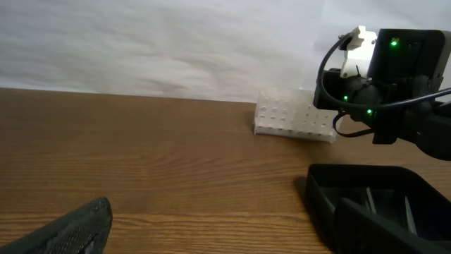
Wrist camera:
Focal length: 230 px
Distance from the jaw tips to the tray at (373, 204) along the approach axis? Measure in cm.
19.8
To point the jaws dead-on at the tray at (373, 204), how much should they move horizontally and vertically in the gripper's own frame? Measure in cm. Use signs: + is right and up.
(22.0, -18.4)
